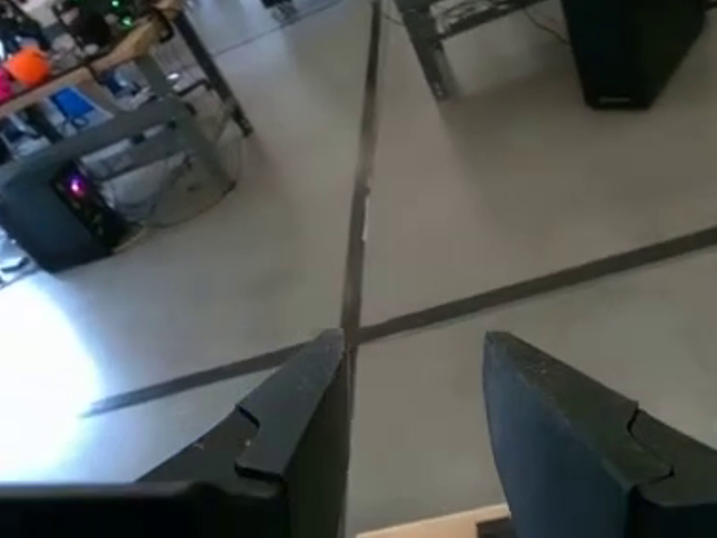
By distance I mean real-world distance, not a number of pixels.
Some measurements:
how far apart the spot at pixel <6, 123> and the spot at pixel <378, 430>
Roughly 271 cm.
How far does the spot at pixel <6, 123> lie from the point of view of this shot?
Roughly 321 cm.
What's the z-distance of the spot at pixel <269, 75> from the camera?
Roughly 417 cm.
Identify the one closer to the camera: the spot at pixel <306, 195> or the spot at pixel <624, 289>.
The spot at pixel <624, 289>.
